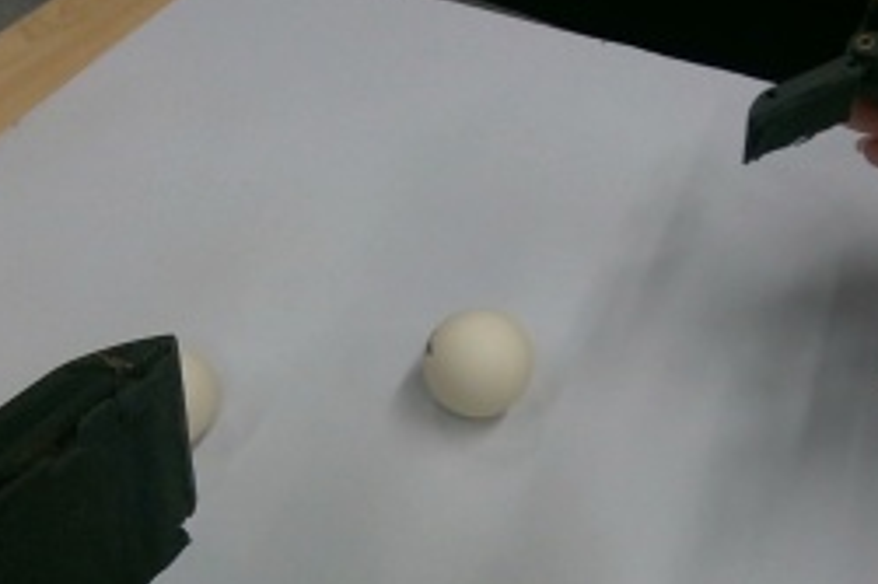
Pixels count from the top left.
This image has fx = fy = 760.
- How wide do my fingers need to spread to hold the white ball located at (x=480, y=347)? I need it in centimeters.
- Approximately 3.9 cm.
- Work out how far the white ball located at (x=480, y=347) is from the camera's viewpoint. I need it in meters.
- The camera is 0.265 m from the white ball located at (x=480, y=347).
